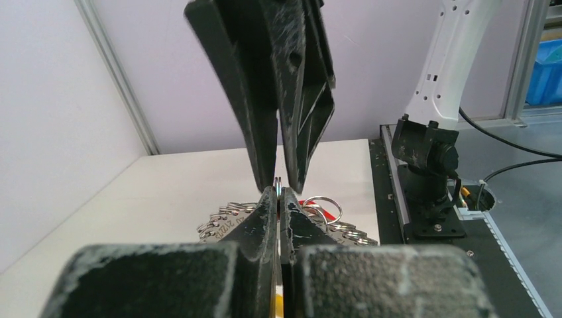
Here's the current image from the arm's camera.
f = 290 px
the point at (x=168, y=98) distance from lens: 853 millimeters
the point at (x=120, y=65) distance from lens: 821 millimeters
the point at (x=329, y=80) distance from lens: 205 millimeters
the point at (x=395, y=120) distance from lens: 761 millimeters
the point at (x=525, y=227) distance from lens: 413 millimeters
